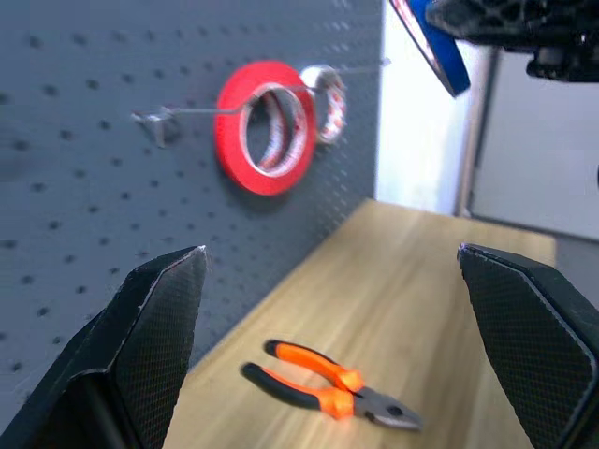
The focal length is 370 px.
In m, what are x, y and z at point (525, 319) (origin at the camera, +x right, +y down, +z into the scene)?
(0.046, 0.019, 0.072)

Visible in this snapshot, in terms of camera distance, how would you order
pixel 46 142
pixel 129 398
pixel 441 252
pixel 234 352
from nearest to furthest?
1. pixel 129 398
2. pixel 46 142
3. pixel 234 352
4. pixel 441 252

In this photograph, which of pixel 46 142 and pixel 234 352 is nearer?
pixel 46 142

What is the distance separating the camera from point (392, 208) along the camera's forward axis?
1.989ft

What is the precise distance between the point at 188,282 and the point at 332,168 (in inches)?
17.92

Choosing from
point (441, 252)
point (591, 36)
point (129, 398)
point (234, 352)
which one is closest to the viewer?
point (129, 398)

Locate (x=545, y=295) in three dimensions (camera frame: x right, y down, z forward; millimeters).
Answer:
(47, 13, 68)

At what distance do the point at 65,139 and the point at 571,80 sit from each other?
0.279 m

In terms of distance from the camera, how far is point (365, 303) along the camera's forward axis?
1.342ft

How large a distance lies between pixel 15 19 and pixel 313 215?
37.2 centimetres

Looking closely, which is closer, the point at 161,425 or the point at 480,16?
the point at 161,425

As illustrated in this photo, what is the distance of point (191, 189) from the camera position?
29.9 cm

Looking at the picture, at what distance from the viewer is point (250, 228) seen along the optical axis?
0.384m

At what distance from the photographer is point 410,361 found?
33.8cm

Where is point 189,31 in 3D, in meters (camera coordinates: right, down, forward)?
(-0.078, -0.143, 0.269)

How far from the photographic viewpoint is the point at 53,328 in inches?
9.19

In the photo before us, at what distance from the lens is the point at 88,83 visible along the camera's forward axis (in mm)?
216

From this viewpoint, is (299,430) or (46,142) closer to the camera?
(46,142)

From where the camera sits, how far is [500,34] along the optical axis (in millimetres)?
172

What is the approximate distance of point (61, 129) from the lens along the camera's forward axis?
0.209 metres

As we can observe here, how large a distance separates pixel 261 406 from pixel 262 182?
19.6 cm

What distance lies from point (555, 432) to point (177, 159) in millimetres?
271

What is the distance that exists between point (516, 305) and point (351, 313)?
331mm
